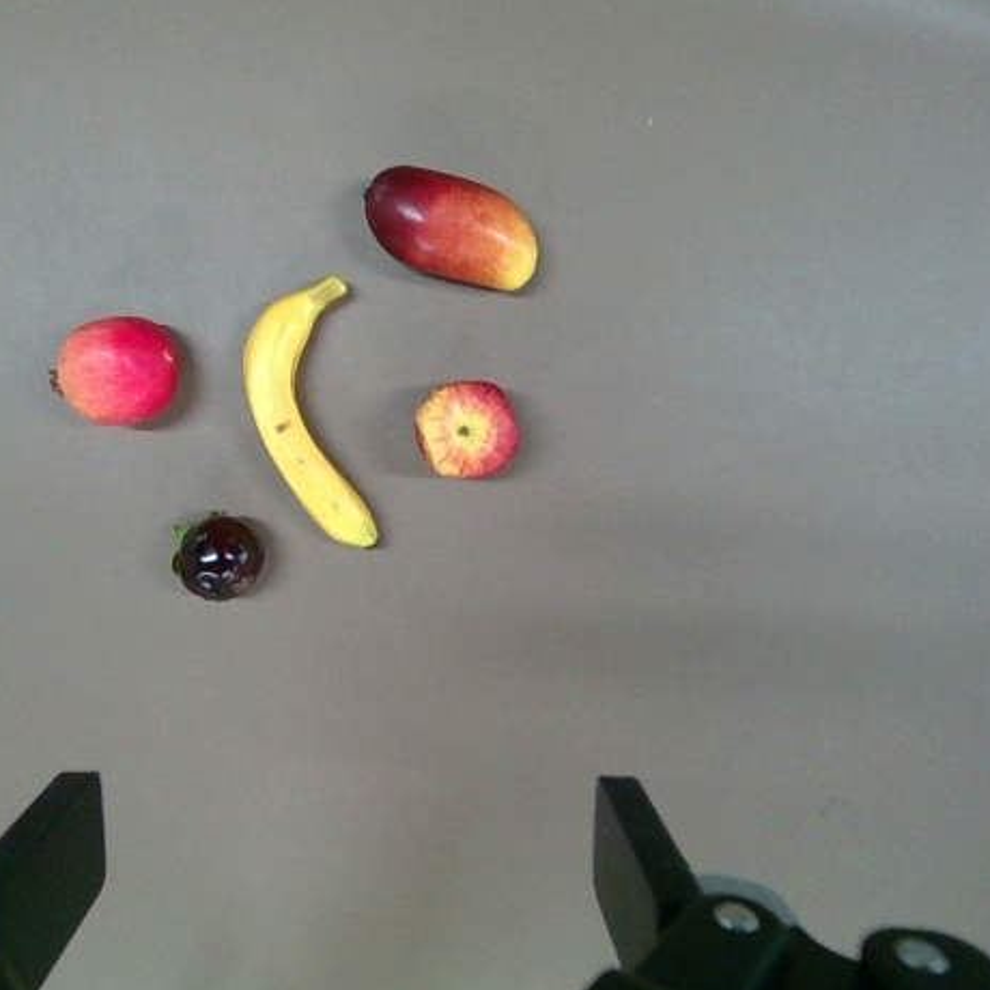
Is the banana seen at 298,416 on the left or right of the gripper as seen in the photo?

left

How far away is the apple seen at 468,429 from the hand's fingertips? Report lengths in centimetres. Roughly is fine.

40 cm

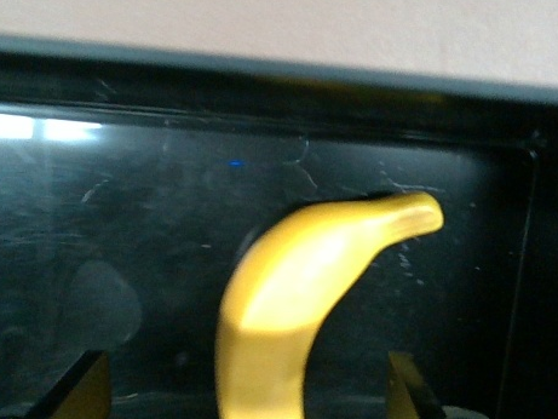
Is the banana seen at 286,319 on the left or right of the gripper as seen in the photo?

right

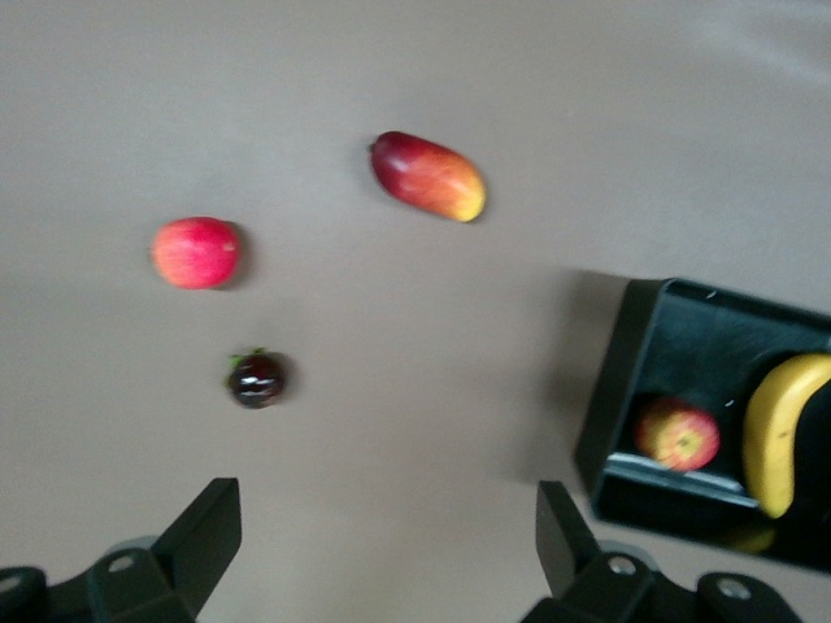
Is the plum seen at 256,379 on the left or right of the gripper as seen in the photo?

left

